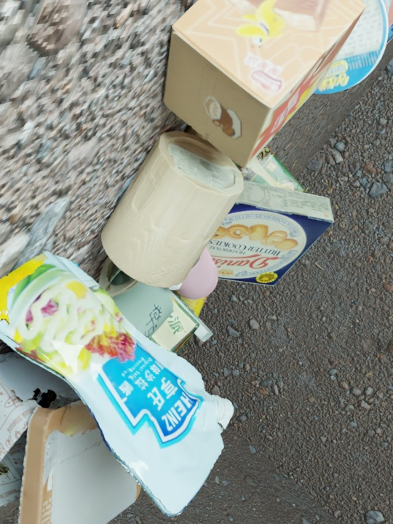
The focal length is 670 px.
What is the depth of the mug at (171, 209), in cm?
56.9
